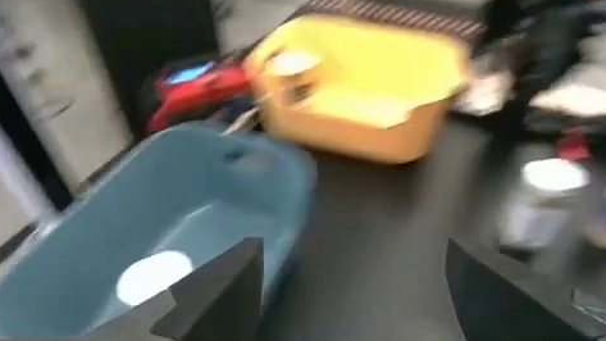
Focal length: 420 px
Operator: Along the viewing direction, how far away is the spot at pixel [349, 216]? A rough figure will do.
Robot: 53cm.
Operator: depth check: the spot at pixel [515, 277] beyond the spot at pixel [31, 236]? Answer yes or no.
Robot: No.
Operator: Please verify whether the lens is less than 60cm from the spot at pixel [118, 237]. Answer yes or no.
Robot: Yes.
Operator: Tell me whether the spot at pixel [461, 191] is closer to the camera than the spot at pixel [258, 17]. Answer yes or no.
Robot: Yes.
Operator: How far off is the spot at pixel [504, 62] from whoever took this picture? A rough figure will do.
Robot: 60cm.
